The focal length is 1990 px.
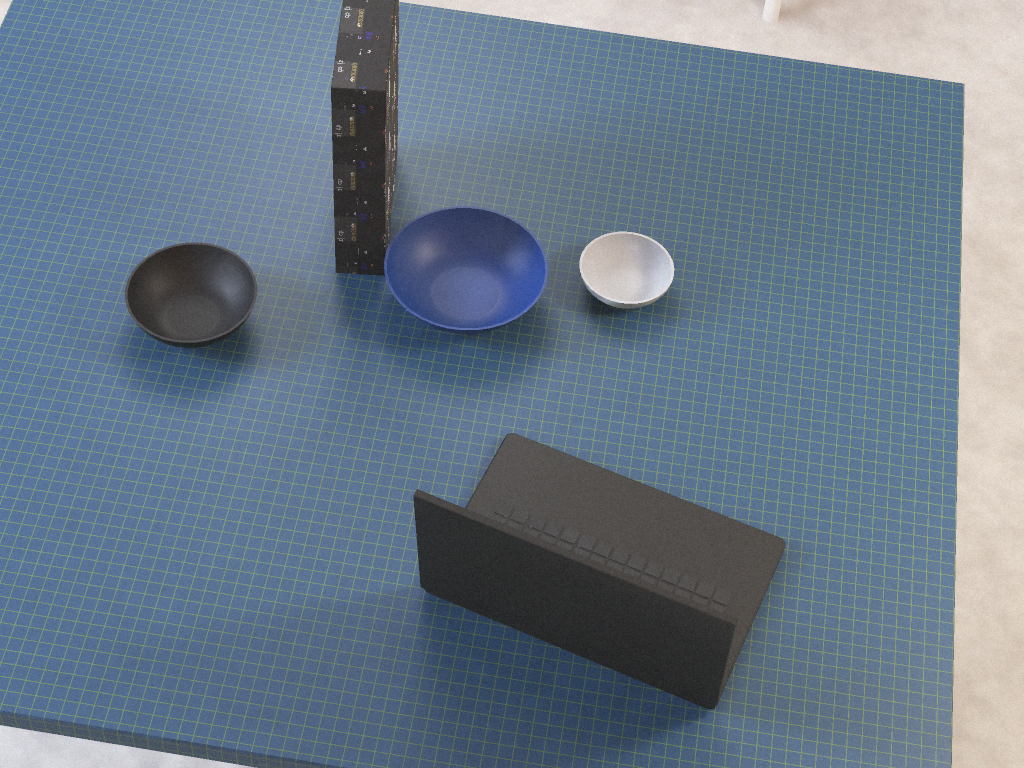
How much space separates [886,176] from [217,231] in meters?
0.82

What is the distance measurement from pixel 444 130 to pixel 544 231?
0.664ft

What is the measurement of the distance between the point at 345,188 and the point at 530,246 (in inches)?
9.28

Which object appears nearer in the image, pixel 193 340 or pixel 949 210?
pixel 193 340

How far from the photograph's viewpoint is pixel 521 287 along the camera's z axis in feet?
7.51

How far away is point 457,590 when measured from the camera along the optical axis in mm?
2010

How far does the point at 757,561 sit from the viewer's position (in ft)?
6.83

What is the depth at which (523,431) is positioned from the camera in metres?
2.18

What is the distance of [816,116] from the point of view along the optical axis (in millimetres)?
2507

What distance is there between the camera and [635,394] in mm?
2222

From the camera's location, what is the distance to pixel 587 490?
212.4 centimetres

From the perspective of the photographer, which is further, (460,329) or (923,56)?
(923,56)

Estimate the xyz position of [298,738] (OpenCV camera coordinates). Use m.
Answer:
(-0.208, 0.346, 1.941)

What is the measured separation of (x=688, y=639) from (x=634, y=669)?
126mm

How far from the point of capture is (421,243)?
2.31 meters

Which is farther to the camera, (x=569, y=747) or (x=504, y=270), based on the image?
(x=504, y=270)

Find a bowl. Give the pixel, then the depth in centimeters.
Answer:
(626,269), 232.9 centimeters

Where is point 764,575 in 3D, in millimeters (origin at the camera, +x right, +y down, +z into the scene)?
(263, 199, 2071)
